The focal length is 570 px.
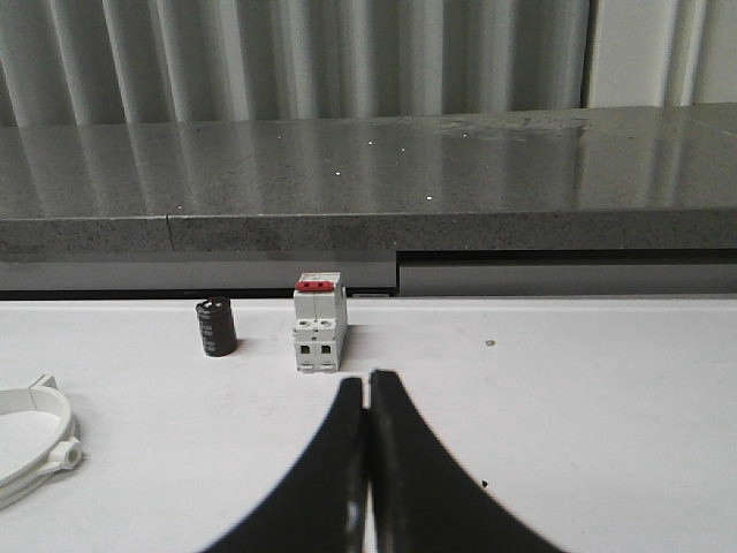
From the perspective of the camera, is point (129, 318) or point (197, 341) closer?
point (197, 341)

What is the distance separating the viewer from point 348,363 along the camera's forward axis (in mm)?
492

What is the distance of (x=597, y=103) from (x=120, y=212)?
0.928 m

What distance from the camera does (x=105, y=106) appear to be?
3.966 ft

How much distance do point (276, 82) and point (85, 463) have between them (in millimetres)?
931

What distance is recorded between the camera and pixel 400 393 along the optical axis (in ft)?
0.333

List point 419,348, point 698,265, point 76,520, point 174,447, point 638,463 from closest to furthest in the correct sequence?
point 76,520 → point 638,463 → point 174,447 → point 419,348 → point 698,265

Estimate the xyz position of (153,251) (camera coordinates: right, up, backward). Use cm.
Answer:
(-21.9, 1.2, -59.3)

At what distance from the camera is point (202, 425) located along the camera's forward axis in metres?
0.427

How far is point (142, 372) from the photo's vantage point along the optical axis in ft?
1.623

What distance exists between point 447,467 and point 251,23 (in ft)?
3.809

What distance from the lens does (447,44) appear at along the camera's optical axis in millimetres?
1090

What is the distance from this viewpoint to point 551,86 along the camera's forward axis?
44.69 inches

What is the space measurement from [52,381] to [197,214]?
0.203 meters

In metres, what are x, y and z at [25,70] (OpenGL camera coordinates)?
(-0.701, 0.398, -1.183)

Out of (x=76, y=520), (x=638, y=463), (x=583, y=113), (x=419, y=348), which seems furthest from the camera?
(x=583, y=113)

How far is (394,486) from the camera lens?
74 mm

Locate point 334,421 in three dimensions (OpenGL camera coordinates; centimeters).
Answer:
(-0.5, -2.6, -9.3)

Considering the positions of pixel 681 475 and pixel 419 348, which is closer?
pixel 681 475

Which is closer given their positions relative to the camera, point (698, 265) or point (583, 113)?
point (698, 265)

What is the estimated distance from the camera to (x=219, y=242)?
583 mm

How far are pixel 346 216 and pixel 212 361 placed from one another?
18.7 cm

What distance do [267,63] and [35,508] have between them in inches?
38.20
